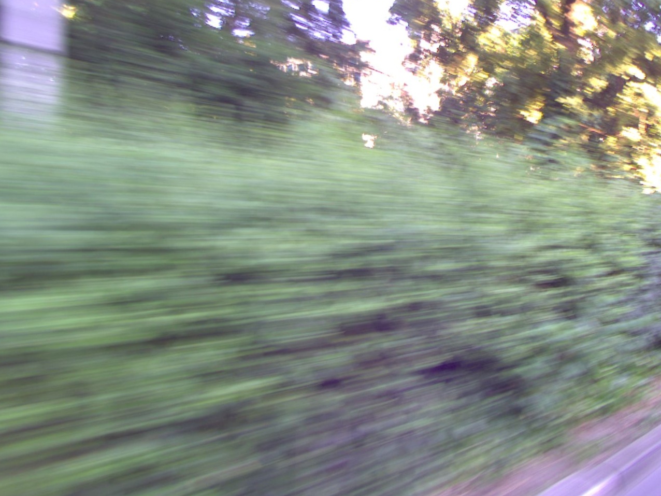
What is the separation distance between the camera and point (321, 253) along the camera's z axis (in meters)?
2.28

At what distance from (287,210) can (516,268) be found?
158 cm

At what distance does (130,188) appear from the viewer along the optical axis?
1.84 meters

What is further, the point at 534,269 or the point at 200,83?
the point at 200,83

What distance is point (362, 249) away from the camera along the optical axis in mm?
2451

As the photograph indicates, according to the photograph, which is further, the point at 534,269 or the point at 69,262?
the point at 534,269

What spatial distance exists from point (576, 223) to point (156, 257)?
124 inches

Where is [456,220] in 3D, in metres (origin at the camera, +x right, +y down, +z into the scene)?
(0.72, -0.15, 2.89)

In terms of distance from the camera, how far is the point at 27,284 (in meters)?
1.68

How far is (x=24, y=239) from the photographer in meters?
1.78

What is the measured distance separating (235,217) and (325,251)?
39 cm

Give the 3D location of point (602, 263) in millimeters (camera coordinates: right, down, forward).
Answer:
(2074, 117, 3742)

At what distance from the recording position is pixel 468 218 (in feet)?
10.1

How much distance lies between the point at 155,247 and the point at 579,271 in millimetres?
2858

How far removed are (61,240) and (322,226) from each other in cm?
97

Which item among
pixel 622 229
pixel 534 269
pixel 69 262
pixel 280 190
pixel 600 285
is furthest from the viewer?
pixel 622 229

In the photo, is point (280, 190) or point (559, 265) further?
point (559, 265)

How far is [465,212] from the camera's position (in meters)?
3.00

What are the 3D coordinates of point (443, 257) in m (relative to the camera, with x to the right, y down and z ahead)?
(0.61, 0.05, 2.72)

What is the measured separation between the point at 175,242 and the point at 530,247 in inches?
82.6

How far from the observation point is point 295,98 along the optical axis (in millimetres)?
4759

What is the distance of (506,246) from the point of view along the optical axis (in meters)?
2.96

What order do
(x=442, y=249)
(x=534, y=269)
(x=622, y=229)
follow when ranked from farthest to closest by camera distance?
1. (x=622, y=229)
2. (x=534, y=269)
3. (x=442, y=249)
